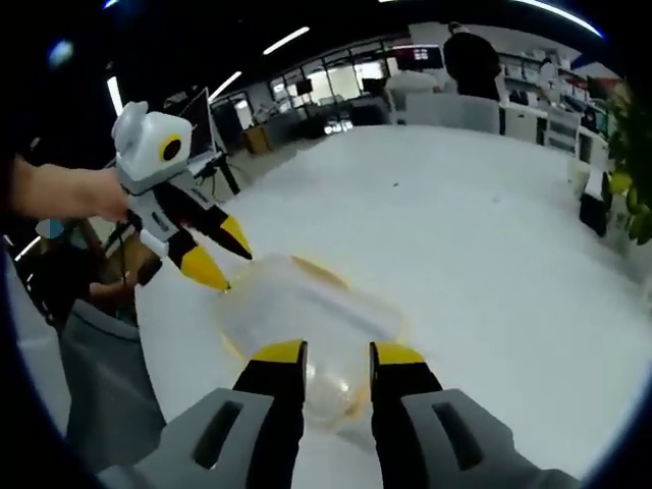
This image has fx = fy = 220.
How far back from the lens is the container @ (306, 321)? A rough figure will do.
243 millimetres.
What's the length of the vector from the spot at pixel (405, 186) to the container @ (306, 321)? A rough figure will do.
325 millimetres.
What's the z-distance of the spot at pixel (405, 186) from the camera? A rough figure will do.
413 millimetres.
please estimate depth for the spot at pixel (240, 85)
A rough figure will do.
4273 millimetres.
If you stretched a string from the spot at pixel (240, 85) straight to the spot at pixel (492, 215), how long would it be? A rough figure will do.
6629 millimetres.
